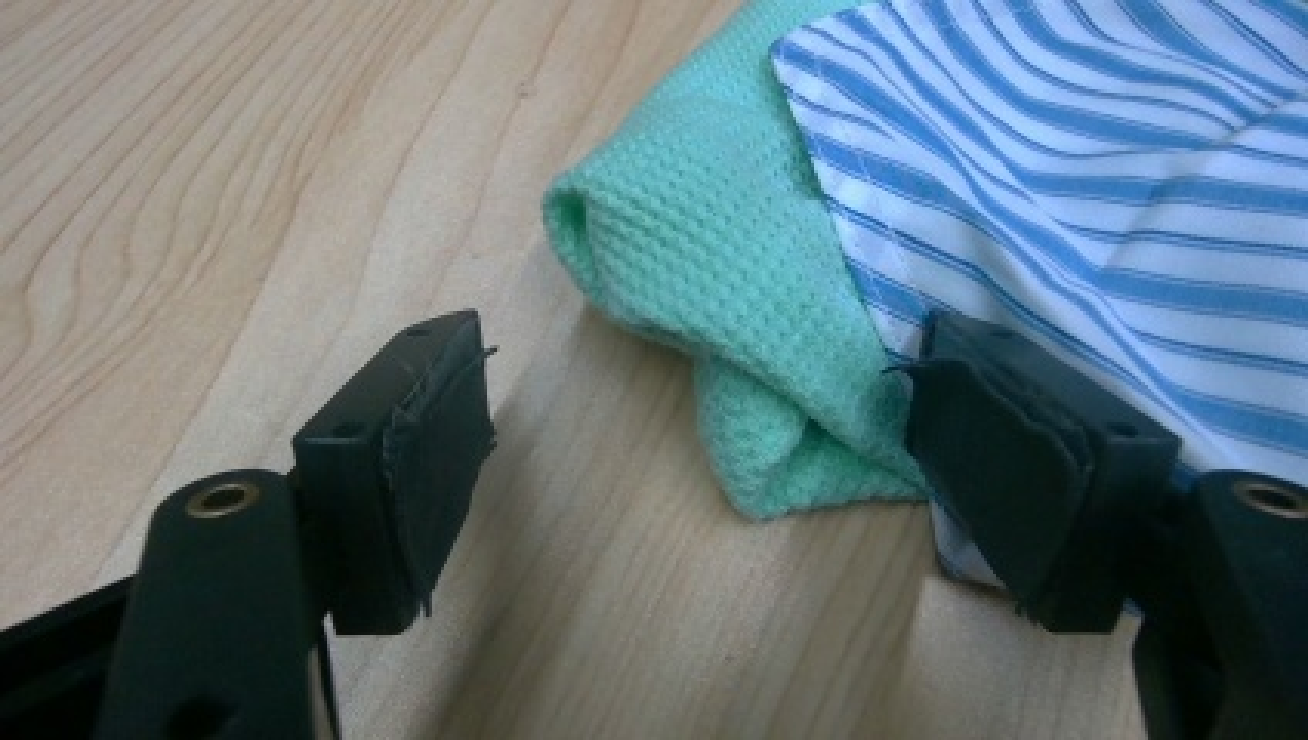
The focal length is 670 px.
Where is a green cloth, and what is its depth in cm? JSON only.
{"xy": [726, 291], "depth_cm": 8.5}
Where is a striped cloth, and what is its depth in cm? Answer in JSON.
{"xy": [1081, 186], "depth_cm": 11.1}
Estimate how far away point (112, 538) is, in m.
0.097
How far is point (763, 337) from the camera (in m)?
0.084
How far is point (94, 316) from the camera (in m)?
0.112
